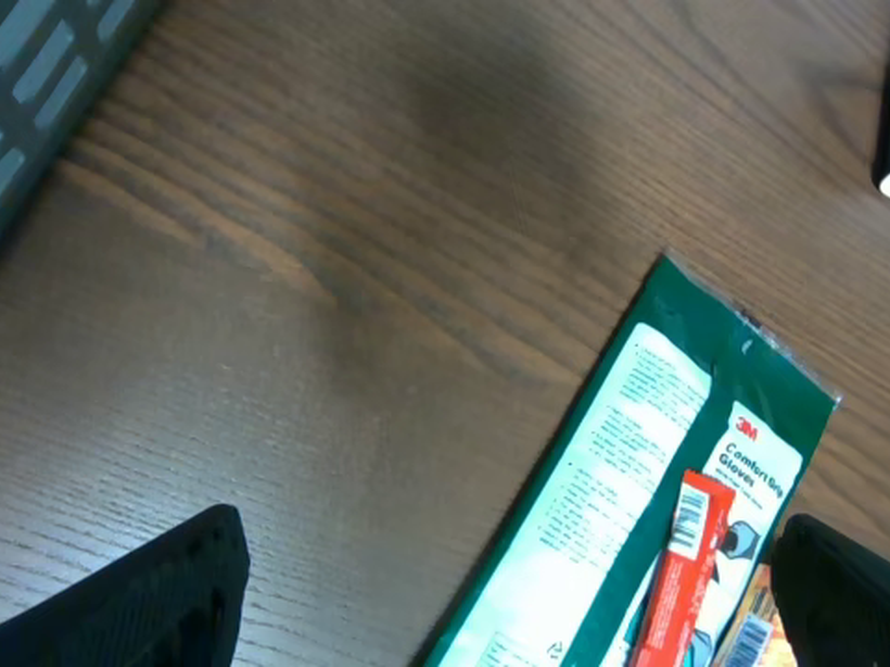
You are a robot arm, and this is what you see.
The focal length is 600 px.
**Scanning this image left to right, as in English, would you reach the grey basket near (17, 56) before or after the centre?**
Before.

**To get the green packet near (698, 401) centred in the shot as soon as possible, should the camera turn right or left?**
Right.

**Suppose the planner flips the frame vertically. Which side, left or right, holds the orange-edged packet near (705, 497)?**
Right.

